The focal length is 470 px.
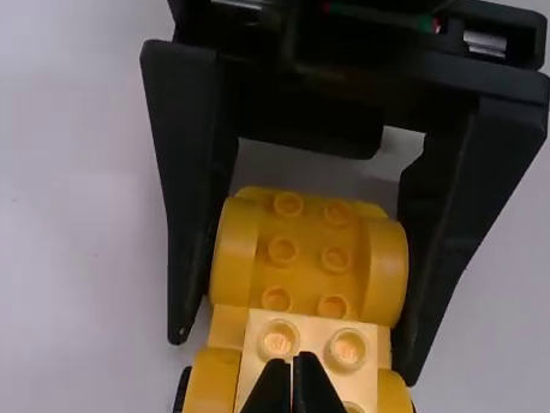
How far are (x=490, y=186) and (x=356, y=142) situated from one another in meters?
0.055

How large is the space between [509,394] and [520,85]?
0.324 ft

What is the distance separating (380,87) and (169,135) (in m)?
0.053

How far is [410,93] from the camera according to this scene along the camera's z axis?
0.115 meters

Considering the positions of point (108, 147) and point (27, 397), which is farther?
point (108, 147)

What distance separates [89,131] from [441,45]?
0.431ft

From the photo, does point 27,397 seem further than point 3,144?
No

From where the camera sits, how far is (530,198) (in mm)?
190

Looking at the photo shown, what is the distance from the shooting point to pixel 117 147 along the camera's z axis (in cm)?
17.9

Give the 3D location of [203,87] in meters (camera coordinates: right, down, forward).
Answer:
(-0.017, -0.029, 0.114)

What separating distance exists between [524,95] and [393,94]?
1.21 inches

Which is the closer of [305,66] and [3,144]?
[305,66]

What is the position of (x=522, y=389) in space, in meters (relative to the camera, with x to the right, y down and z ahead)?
(0.081, 0.060, 0.149)

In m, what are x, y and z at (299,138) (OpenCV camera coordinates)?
(0.009, -0.023, 0.162)

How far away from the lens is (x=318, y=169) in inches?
7.27

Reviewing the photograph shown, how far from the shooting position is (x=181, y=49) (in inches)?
4.41

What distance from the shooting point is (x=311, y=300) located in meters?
0.135

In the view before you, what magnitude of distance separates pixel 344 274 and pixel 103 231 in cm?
8.2

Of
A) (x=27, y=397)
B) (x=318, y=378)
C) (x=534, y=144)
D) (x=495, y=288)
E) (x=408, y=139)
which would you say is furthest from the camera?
(x=408, y=139)

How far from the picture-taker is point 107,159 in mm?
176

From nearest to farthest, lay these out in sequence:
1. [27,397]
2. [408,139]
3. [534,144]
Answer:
[534,144]
[27,397]
[408,139]

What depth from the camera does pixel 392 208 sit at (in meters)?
0.180

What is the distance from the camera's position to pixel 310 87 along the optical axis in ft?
0.399
